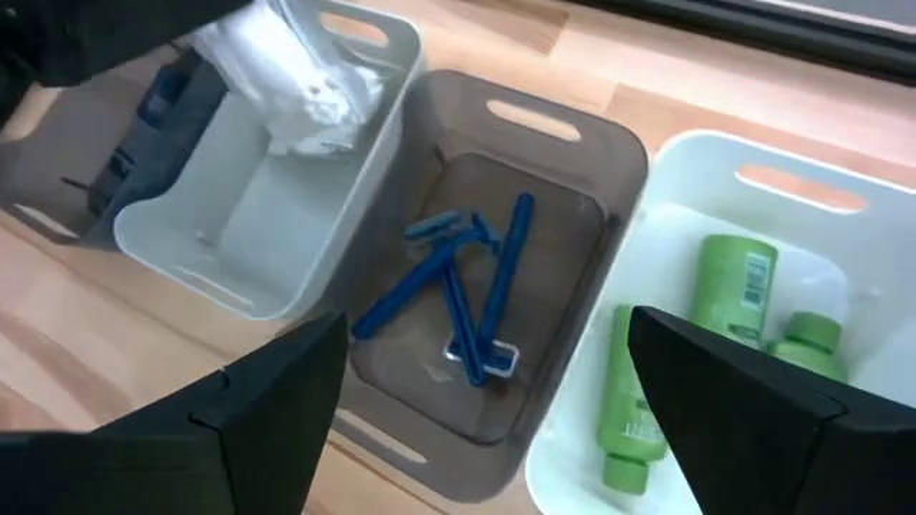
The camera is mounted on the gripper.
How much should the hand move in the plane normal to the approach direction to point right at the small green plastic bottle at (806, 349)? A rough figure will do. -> right 17 cm and down 7 cm
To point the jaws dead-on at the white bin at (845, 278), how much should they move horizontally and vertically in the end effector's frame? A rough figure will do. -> right 21 cm and down 5 cm
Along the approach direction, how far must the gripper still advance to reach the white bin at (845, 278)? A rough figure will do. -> 15 cm
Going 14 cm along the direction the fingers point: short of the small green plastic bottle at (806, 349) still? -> no
